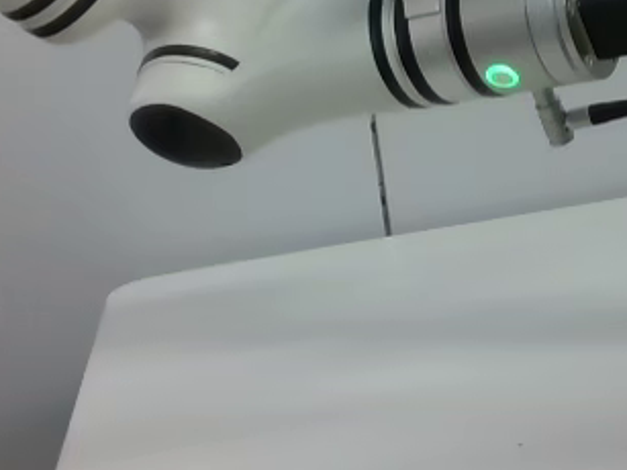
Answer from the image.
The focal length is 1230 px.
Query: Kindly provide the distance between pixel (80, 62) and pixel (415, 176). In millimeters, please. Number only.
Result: 231
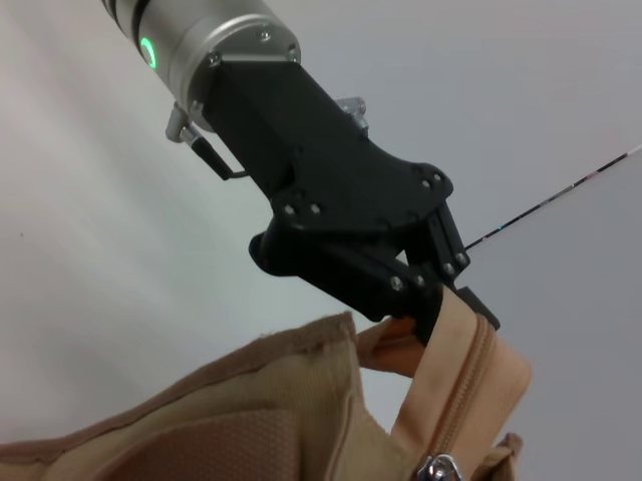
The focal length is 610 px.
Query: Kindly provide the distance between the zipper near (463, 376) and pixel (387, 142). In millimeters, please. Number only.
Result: 542
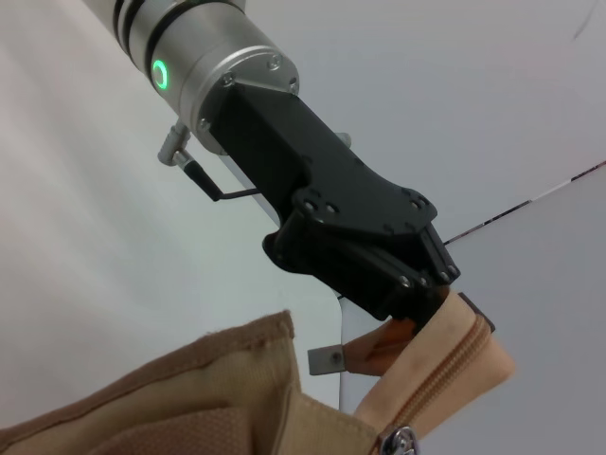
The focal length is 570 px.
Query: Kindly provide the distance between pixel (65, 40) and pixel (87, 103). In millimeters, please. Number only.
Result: 71
